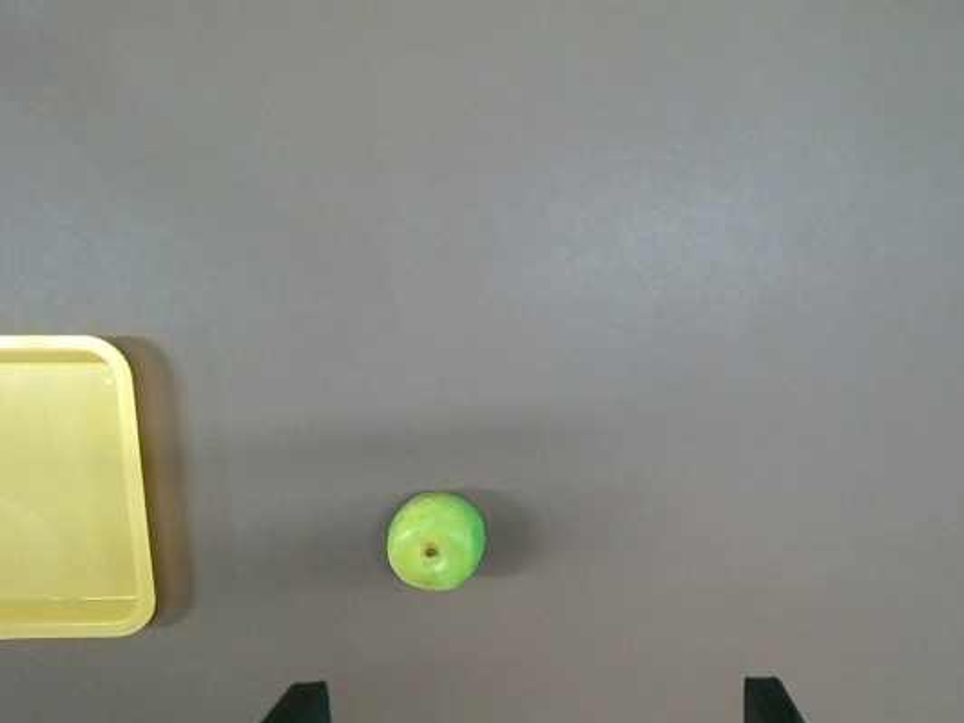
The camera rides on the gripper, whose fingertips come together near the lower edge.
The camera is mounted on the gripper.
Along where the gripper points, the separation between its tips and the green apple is sixteen inches.
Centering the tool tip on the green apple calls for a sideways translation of four inches left.
